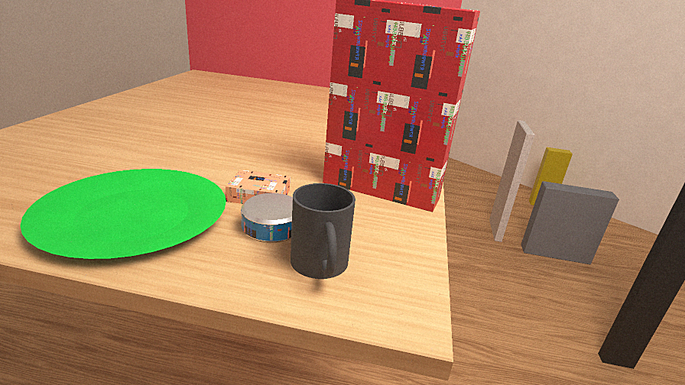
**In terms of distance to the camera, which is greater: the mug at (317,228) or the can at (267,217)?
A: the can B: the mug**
A

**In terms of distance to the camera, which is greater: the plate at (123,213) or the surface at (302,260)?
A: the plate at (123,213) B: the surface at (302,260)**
A

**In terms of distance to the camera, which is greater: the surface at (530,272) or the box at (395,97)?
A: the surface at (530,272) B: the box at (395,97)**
A

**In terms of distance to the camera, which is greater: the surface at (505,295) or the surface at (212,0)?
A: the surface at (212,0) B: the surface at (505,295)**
B

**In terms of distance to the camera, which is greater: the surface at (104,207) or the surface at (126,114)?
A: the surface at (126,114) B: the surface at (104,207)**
A

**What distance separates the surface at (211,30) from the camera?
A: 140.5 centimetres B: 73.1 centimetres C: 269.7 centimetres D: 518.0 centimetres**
A

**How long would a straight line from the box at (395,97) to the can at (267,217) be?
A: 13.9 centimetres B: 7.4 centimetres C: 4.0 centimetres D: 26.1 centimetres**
D

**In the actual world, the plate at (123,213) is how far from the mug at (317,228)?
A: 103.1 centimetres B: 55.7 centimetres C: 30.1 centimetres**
C

